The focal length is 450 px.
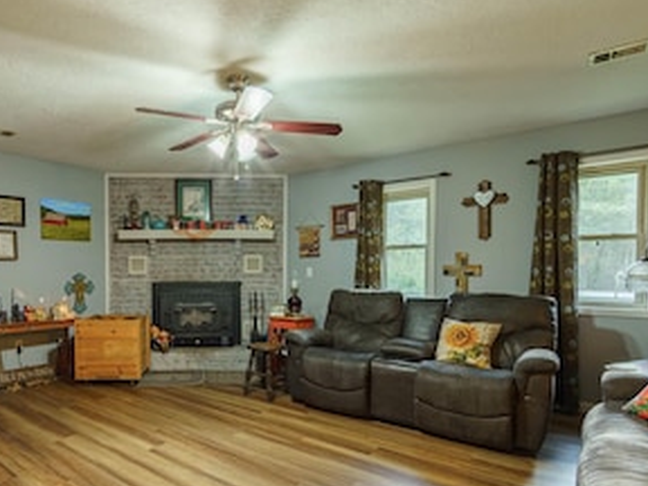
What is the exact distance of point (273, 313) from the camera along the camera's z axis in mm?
4892

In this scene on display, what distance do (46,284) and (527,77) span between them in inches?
176

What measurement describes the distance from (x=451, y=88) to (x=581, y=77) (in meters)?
0.73

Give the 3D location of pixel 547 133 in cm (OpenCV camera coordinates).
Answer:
(170, -84, 424)

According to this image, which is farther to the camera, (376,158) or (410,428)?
(376,158)

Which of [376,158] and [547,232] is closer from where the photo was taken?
[547,232]

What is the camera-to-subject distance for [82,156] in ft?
13.6

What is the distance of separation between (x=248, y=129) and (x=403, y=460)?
2263mm

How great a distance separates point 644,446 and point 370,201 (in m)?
3.20

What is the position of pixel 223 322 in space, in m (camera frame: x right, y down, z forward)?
(-1.27, 0.98, 5.06)

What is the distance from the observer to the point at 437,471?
2.65 metres

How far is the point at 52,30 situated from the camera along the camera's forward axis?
6.59 ft

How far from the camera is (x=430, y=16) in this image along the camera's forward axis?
7.45 ft

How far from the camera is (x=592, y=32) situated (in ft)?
8.53

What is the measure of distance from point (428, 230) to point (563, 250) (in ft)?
3.65

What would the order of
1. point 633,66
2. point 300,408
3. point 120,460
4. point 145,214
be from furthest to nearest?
point 145,214, point 300,408, point 633,66, point 120,460

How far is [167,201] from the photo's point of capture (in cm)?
501

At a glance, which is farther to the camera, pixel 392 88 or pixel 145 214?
pixel 145 214

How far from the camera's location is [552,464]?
2.89m

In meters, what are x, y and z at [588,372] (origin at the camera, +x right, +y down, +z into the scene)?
(1.99, 1.08, 4.01)

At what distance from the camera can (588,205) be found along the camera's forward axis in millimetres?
4149

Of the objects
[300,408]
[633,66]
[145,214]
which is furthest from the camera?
[145,214]

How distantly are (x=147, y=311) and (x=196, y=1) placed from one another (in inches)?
150
